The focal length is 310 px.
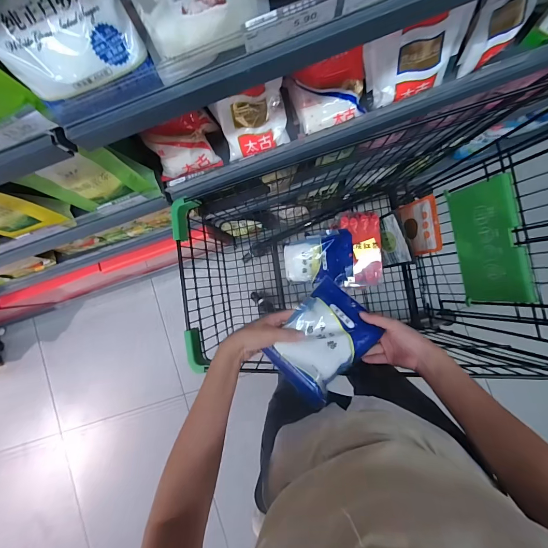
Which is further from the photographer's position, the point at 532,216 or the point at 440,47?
the point at 532,216

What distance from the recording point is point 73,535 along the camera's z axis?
1.445m

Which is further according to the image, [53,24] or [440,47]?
[440,47]

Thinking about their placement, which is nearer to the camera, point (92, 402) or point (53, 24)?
point (53, 24)

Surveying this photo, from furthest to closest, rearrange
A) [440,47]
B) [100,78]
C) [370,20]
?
1. [440,47]
2. [370,20]
3. [100,78]

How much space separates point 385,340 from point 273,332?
0.655ft

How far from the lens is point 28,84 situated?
0.295m

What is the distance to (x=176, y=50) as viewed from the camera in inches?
12.01

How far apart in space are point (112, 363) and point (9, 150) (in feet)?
4.233

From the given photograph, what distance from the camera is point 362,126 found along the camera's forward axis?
1.988ft

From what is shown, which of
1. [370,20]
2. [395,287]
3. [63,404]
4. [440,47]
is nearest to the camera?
[370,20]

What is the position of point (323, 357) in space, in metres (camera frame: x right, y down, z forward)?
(0.074, 0.123, 0.482)

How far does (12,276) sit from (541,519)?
1.187 m

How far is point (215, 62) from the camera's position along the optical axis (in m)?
0.337

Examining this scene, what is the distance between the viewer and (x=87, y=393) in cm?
142.9

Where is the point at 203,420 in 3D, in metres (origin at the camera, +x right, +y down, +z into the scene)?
(-0.091, 0.186, 0.413)

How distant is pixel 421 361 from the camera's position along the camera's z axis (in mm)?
486

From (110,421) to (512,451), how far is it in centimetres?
136.4

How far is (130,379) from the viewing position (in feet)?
4.785

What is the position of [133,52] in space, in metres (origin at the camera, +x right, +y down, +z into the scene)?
(-0.141, -0.223, 0.296)

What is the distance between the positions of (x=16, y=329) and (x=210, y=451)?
1.379 metres

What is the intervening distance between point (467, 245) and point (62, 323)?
1511 mm

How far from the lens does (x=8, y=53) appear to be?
0.265 m
